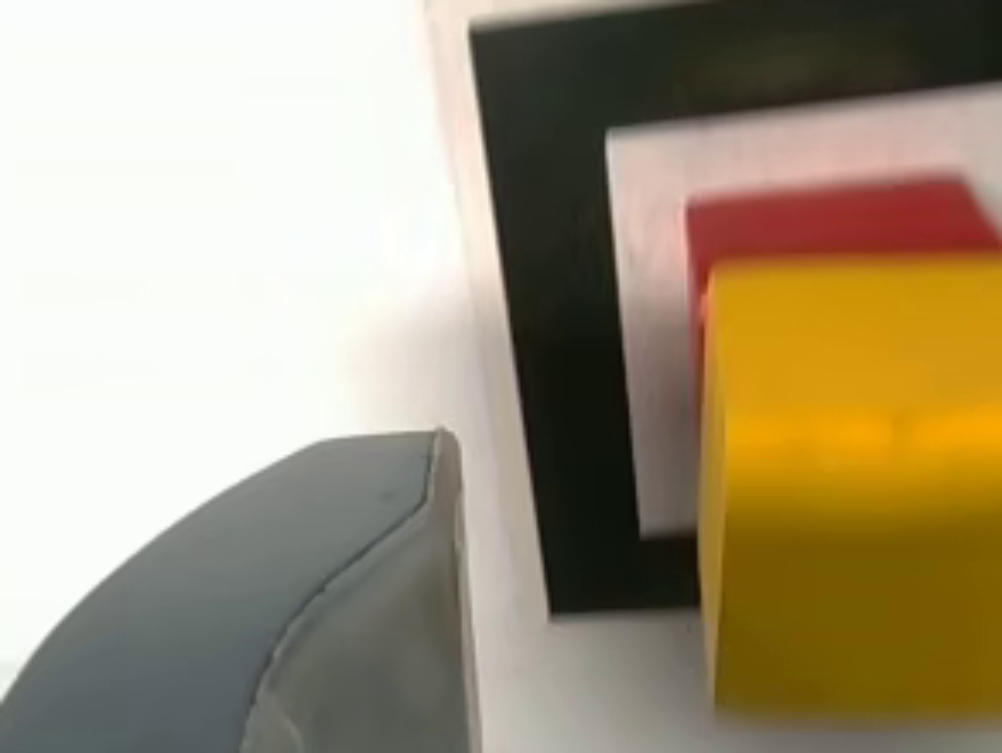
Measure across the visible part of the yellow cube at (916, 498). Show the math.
True size ≈ 5.5 cm
Edges: (916, 258), (916, 717)
Size in the image = 717 - 258 = 459 px
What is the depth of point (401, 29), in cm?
19.2
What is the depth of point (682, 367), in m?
0.22
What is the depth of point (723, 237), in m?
0.19
